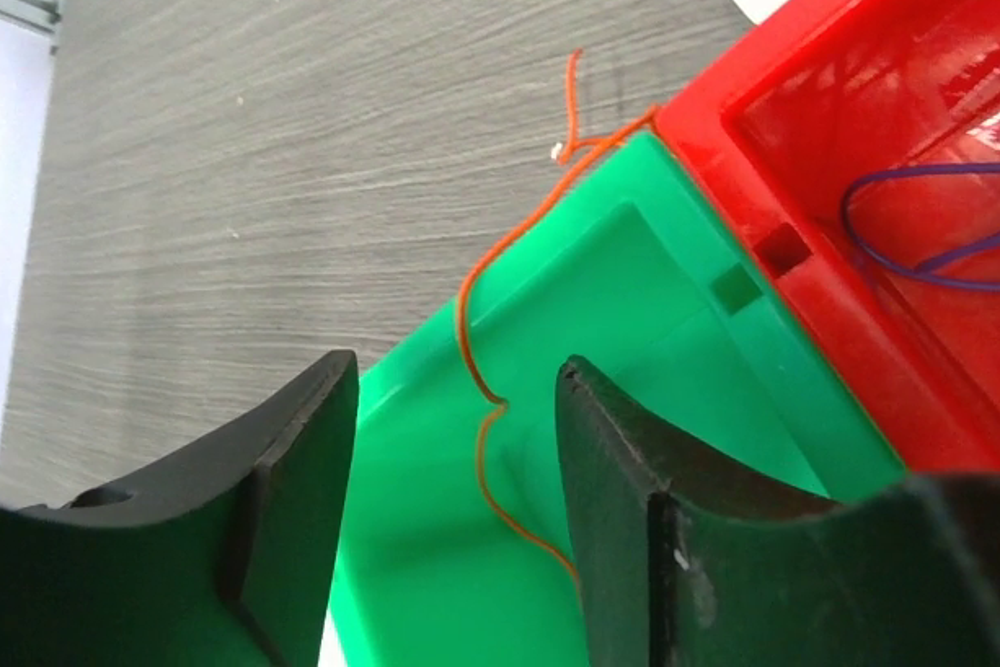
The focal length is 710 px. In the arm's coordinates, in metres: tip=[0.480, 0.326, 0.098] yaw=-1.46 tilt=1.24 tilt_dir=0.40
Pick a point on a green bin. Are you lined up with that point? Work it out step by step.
Green bin: at (697, 375)
Where the gripper would land if lowered straight down: (623, 396)
Gap right in the picture: about 0.024 m
Gap up in the picture: about 0.003 m
Picture right, in the arm's axes = (cos(yaw), sin(yaw)) = (cos(-1.46), sin(-1.46)) = (0.111, -0.994)
Picture up, in the arm's axes = (-sin(yaw), cos(yaw)) = (0.994, 0.111)
Move = gap right * picture right + gap up * picture up = 0.024 * (0.111, -0.994) + 0.003 * (0.994, 0.111) = (0.006, -0.024) m
Target = tip + move = (0.480, 0.326) + (0.006, -0.024) = (0.486, 0.302) m
Length of the move = sqrt(0.006^2 + (-0.024)^2) = 0.025 m
Lined up (within 0.02 m)? 0.025 >= 0.02, so no
